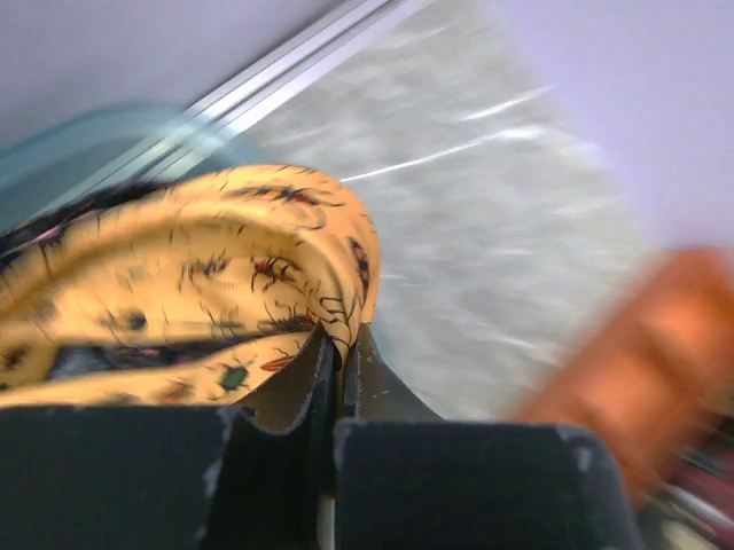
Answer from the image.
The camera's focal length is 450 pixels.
How far does the camera sit from the spot at pixel (x=513, y=41)?
39.2cm

How far does the camera sit from the spot at pixel (x=376, y=377)?
9.6cm

How far does the camera sit from the spot at pixel (x=603, y=284)?
40.4cm

How far does the camera sit from the spot at pixel (x=594, y=115)?
37.8cm

How far does the camera sit from the spot at pixel (x=249, y=306)?
16.4cm

How far does the camera sit from the spot at pixel (x=647, y=83)?
32.7cm

Please tell me the depth of the spot at pixel (x=523, y=417) as seen from the camera.
34.3cm

Next, the distance between the spot at pixel (x=376, y=377) and the spot at pixel (x=647, y=83).
35.0cm

